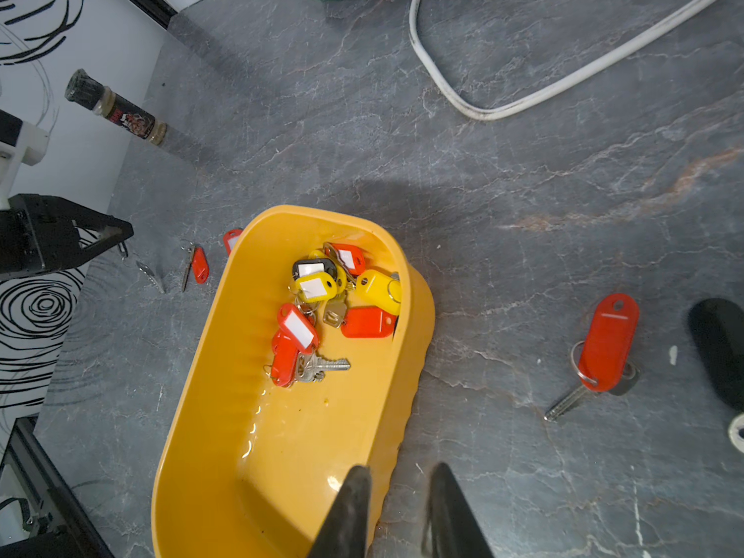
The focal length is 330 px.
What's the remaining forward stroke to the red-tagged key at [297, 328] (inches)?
Approx. 6.6in.

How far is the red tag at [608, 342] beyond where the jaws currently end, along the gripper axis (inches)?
That'd be 3.0in.

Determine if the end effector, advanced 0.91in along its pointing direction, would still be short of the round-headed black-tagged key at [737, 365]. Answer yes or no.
yes

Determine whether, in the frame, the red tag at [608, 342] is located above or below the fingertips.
The red tag at [608, 342] appears above the fingertips in the frame.

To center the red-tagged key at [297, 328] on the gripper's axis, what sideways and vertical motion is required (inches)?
The gripper should go 3.4in to the left and 2.6in down.

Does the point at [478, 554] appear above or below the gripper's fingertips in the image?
In the image, the point at [478, 554] is below the gripper's fingertips.

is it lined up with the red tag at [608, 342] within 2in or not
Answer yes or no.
no

